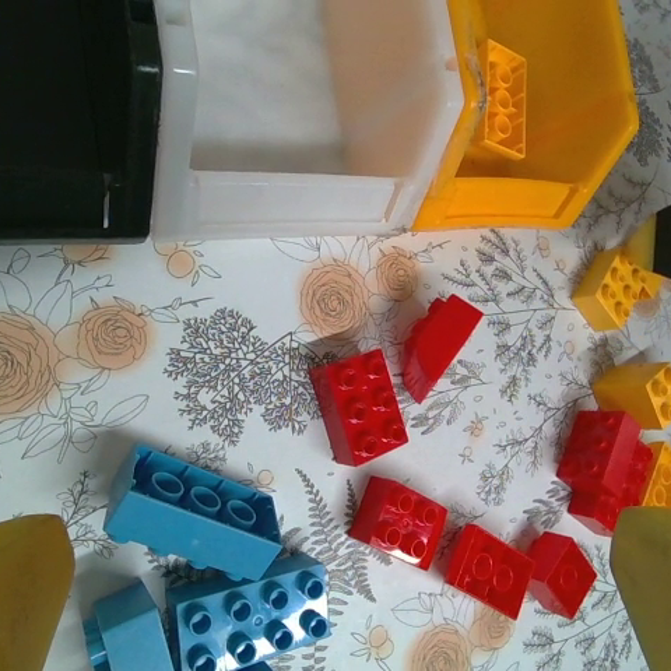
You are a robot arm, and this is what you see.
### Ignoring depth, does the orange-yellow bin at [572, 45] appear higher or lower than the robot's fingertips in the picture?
In the picture, the orange-yellow bin at [572, 45] appears higher than the robot's fingertips.

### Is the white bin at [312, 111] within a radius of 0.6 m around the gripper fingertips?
yes

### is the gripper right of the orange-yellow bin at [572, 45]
no

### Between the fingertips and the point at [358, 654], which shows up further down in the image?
The point at [358, 654] is further down in the image.

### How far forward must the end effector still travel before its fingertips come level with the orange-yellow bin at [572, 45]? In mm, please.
Looks like 269 mm.

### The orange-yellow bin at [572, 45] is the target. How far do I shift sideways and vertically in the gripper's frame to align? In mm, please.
Move 131 mm to the right and 86 mm up.

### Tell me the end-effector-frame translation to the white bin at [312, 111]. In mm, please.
Measured from the fingertips in the end effector's frame, the white bin at [312, 111] lies 12 mm to the left, 54 mm up and 228 mm forward.

